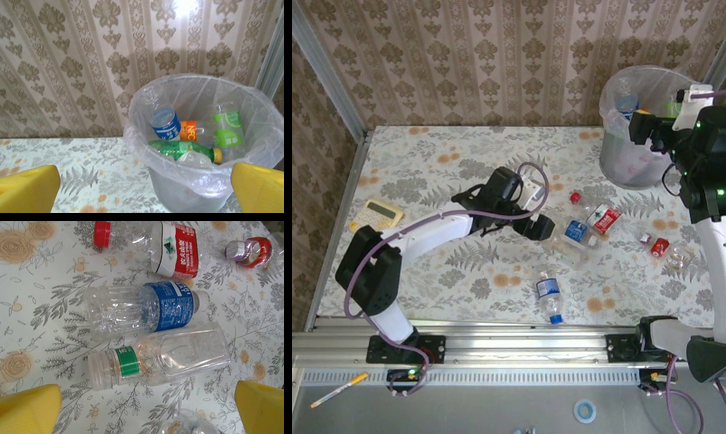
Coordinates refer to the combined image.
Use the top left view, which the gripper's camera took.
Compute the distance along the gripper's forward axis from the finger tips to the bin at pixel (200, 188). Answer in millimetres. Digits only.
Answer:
106
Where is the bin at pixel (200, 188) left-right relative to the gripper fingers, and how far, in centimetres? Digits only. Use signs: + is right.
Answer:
8.2
